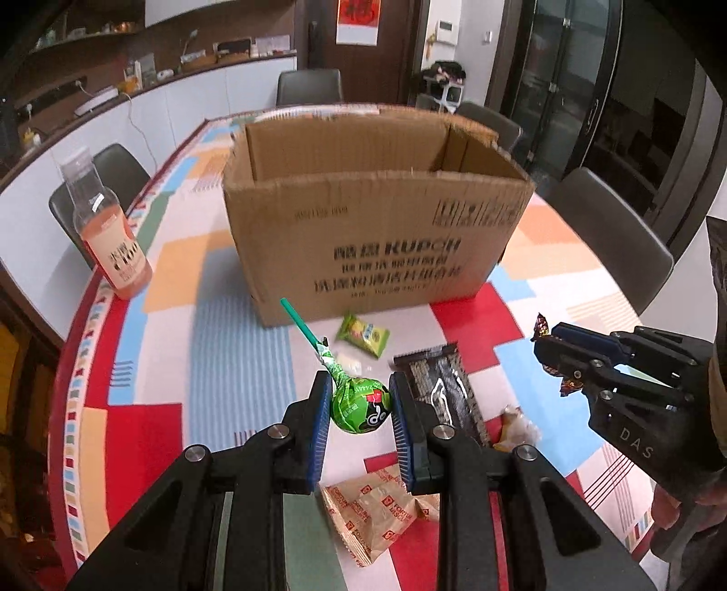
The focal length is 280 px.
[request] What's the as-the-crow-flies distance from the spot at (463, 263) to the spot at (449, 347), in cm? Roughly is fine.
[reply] 8 centimeters
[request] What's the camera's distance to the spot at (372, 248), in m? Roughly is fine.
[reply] 0.20 meters
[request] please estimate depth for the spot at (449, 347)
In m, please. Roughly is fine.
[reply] 0.24 meters
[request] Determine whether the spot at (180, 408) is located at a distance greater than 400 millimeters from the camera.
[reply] No
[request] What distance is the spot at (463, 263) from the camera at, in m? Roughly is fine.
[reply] 0.24 meters
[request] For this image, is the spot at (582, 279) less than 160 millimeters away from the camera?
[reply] No
